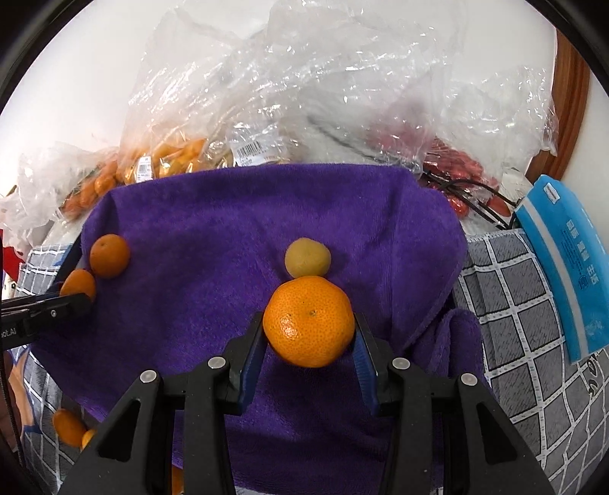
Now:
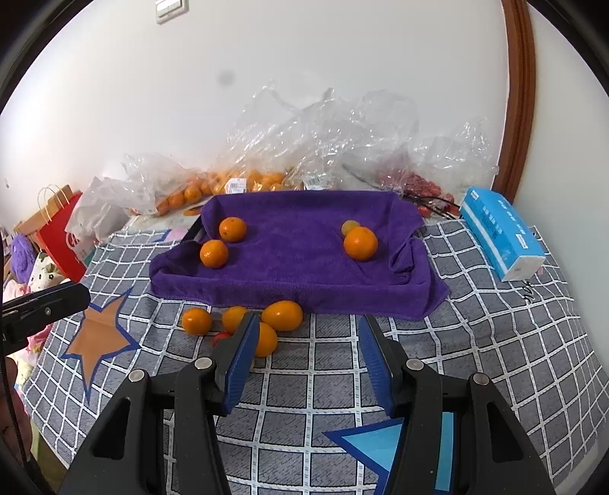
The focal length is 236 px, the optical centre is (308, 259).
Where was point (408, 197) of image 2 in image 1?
[431, 180]
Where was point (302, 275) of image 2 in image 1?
hidden
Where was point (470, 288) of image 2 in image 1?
[532, 398]
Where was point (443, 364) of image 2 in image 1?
out of view
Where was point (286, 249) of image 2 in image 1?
[176, 303]
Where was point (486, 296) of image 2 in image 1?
[551, 408]
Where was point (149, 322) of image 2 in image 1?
[42, 400]
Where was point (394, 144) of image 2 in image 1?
[408, 69]
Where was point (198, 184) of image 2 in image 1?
[110, 170]
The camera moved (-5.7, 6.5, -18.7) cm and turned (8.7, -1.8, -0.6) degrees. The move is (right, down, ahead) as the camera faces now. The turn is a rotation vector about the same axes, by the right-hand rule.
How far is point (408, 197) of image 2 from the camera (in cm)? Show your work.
Match in image 1: (431, 180)
Lens distortion: too large to triangulate
Estimated depth ≈ 37.9 cm
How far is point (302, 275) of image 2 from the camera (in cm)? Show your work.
Match in image 1: hidden, so can't triangulate
Estimated depth ≈ 29.0 cm
